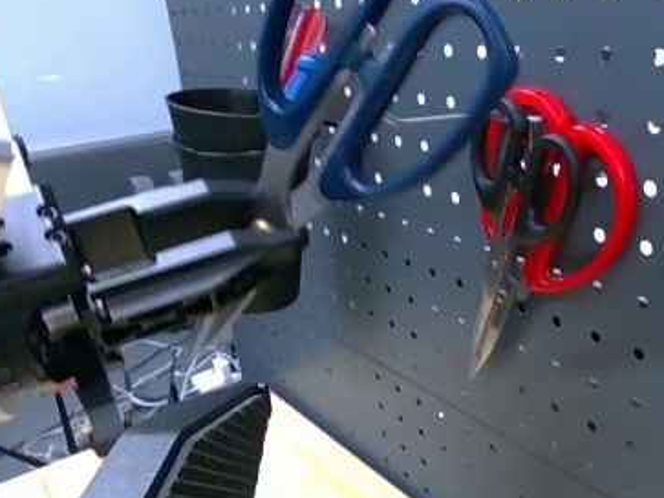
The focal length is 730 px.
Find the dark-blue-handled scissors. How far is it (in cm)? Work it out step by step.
Location: (293, 119)
Endpoints: (269, 9), (446, 160)
Size in pixels = √((446 − 269)² + (160 − 9)²) = 233 px
True size ≈ 6.8 cm
Depth = focal length × true size ÷ size in pixels = 730 × 6.8 ÷ 233 = 21.3 cm
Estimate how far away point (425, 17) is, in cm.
19.1
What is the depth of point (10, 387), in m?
0.204
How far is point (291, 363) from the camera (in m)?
0.629
